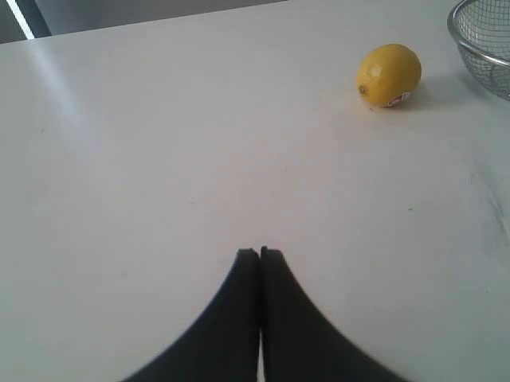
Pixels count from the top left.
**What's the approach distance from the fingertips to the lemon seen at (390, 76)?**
Looks like 26.9 centimeters.

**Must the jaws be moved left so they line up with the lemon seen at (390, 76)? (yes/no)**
No

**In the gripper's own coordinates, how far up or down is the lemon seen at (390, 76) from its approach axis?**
Move the gripper 2.9 centimeters up.

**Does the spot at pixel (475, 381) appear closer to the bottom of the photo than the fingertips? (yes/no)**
Yes.

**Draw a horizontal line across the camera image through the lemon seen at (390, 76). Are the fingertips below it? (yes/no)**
Yes.

